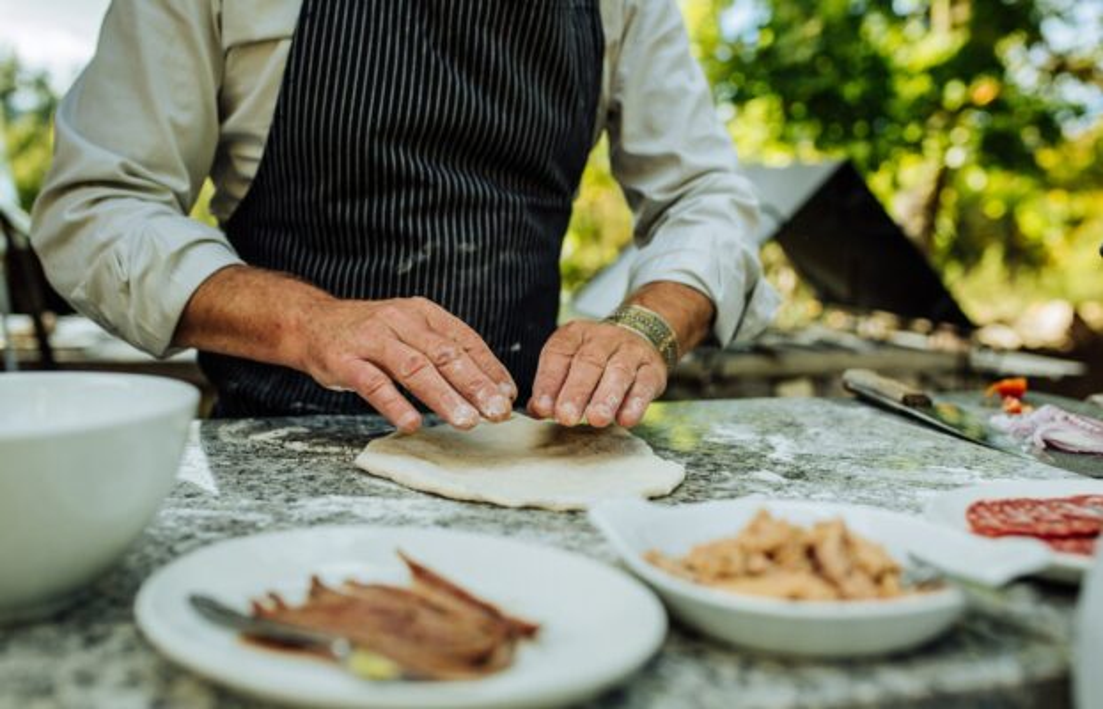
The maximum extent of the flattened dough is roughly 231 millimetres.
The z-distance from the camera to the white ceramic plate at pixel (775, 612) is 699 millimetres.
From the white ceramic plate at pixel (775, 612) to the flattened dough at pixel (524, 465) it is 356 millimetres.
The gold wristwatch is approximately 23 millimetres in width.
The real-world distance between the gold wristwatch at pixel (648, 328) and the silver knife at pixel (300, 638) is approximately 558 millimetres.
